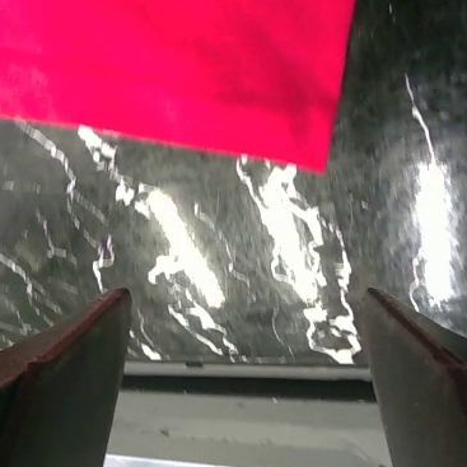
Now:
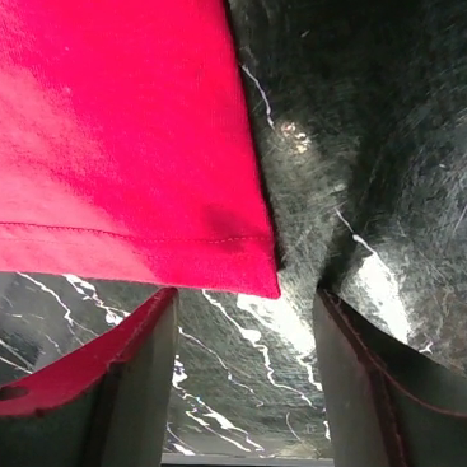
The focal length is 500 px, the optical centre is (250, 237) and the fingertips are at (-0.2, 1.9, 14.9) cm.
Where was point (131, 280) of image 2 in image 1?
[166, 143]
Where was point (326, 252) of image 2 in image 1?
[379, 127]
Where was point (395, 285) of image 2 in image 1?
[433, 168]
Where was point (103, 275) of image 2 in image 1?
[135, 134]
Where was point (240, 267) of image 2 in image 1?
[294, 134]
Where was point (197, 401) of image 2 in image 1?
[185, 295]
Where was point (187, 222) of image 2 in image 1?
[255, 78]
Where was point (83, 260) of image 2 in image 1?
[118, 113]
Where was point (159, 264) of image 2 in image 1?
[206, 125]
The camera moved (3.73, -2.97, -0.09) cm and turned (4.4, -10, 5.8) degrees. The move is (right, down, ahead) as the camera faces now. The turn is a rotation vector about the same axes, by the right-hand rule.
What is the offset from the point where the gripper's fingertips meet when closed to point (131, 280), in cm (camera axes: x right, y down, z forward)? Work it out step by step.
Same point in image 1: (166, 143)
Lens distortion: small
With the camera's turn undone = (166, 143) rotated by (-4.4, 10, -5.8) degrees = (247, 188)
Disparity in x = 247 - 131 = 116 px
Pixels from centre = 247 - 250 = -3 px
Depth = (focal length · move right - pixels from centre · move ahead) / disparity = (500 · 3.73 - (-3) · (-0.09)) / 116 = (1865 - 0.27) / 116 = 1864.73 / 116 = 16.1 cm
Right of the camera = (x - centre x) · depth / focal length = (131 - 250) · 16.1 / 500 = -3.8 cm
Down from the camera = (y - centre y) · depth / focal length = (280 - 237) · 16.1 / 500 = 1.4 cm
Offset = (right, down, depth) - fingertips = (-3.8, 1.4, 16.1) - (-0.2, 1.9, 14.9) = (-3.6, -0.5, 1.2) cm
Between the fingers? maybe
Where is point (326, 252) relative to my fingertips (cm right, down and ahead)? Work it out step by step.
Same point in image 1: (379, 127)
Lens distortion: small
With the camera's turn undone = (379, 127) rotated by (-4.4, 10, -5.8) degrees = (464, 144)
Disparity in x = 464 - 326 = 138 px
Pixels from centre = 464 - 250 = 214 px
Depth = (focal length · move right - pixels from centre · move ahead) / disparity = (500 · 3.73 - 214 · (-0.09)) / 138 = (1865 - (-19.26)) / 138 = 1884.26 / 138 = 13.7 cm
Right of the camera = (x - centre x) · depth / focal length = (326 - 250) · 13.7 / 500 = 2.1 cm
Down from the camera = (y - centre y) · depth / focal length = (252 - 237) · 13.7 / 500 = 0.4 cm
Offset = (right, down, depth) - fingertips = (2.1, 0.4, 13.7) - (-0.2, 1.9, 14.9) = (2.3, -1.5, -1.2) cm
Between the fingers? no
